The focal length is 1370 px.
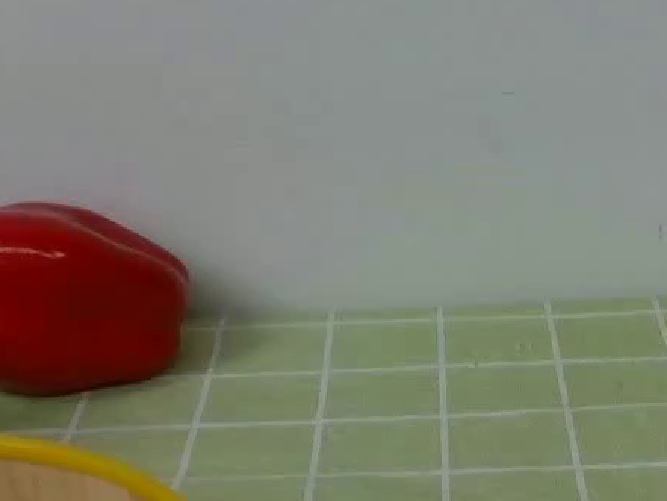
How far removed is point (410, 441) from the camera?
50.7 cm

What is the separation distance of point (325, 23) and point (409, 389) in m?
0.151

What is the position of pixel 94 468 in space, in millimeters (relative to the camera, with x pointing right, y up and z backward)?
(-73, -67, -423)

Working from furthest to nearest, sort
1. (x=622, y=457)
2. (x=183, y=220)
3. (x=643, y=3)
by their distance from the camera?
(x=183, y=220) → (x=643, y=3) → (x=622, y=457)

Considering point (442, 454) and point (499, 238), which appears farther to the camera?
point (499, 238)

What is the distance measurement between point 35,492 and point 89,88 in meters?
0.202

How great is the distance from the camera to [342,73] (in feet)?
1.864

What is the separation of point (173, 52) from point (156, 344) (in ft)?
0.390

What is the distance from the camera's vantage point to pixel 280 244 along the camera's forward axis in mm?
605

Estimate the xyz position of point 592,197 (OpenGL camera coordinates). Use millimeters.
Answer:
(111, 23, -586)

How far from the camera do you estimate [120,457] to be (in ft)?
1.692

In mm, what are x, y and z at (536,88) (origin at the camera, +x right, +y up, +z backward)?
(84, 67, -565)

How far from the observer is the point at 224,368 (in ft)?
1.886

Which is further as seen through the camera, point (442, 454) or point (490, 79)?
point (490, 79)

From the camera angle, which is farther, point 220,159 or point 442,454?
point 220,159

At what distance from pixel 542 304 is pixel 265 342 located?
4.87 inches

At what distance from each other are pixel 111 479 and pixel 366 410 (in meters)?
0.139

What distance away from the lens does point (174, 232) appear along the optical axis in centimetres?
60.5

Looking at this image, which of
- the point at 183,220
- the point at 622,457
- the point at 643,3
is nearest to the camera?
the point at 622,457

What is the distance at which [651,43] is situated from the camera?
55.4cm

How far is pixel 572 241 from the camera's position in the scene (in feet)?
1.952

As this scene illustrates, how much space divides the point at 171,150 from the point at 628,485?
24.3 cm

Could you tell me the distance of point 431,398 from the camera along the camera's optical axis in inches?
21.05
